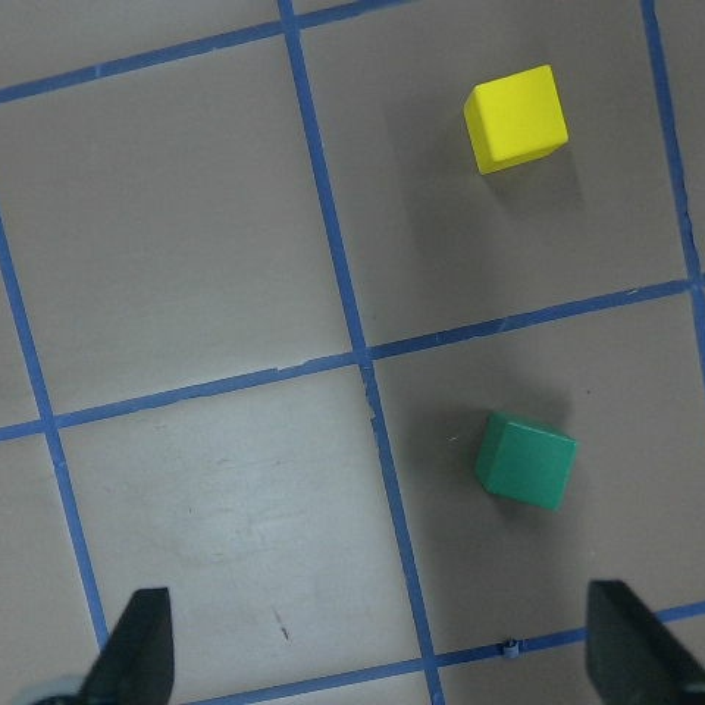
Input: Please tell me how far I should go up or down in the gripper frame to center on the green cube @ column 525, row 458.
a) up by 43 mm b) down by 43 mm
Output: b) down by 43 mm
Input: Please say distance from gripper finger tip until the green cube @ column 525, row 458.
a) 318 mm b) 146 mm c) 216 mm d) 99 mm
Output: a) 318 mm
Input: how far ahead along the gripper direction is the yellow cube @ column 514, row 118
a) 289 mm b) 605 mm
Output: a) 289 mm
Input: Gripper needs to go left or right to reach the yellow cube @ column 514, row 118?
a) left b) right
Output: b) right
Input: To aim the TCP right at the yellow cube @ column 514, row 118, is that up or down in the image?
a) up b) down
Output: a) up
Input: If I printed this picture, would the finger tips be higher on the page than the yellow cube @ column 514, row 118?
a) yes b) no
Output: b) no
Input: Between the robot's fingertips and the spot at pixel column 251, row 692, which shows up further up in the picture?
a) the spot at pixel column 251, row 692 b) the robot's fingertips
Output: b) the robot's fingertips
